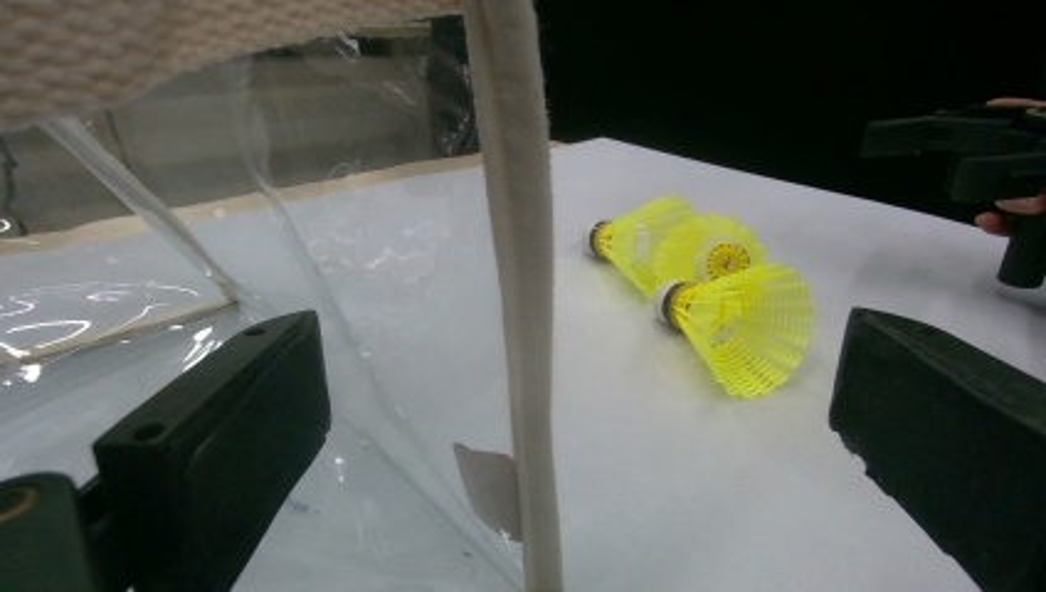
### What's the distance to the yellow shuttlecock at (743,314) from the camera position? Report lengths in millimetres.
287 millimetres

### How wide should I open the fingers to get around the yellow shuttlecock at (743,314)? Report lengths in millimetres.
61 millimetres

